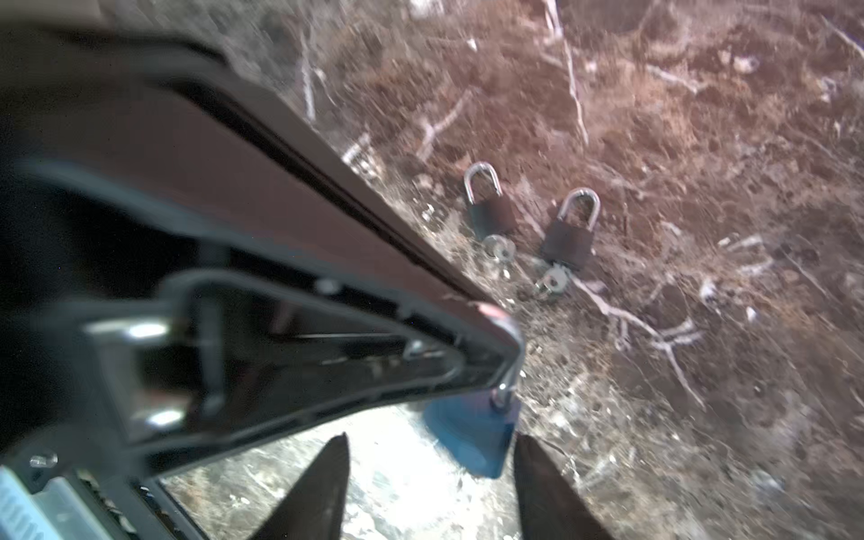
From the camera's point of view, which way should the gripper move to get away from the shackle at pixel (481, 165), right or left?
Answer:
left
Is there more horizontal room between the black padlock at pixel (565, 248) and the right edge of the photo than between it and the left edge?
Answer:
no
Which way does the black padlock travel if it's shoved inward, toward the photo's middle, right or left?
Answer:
left
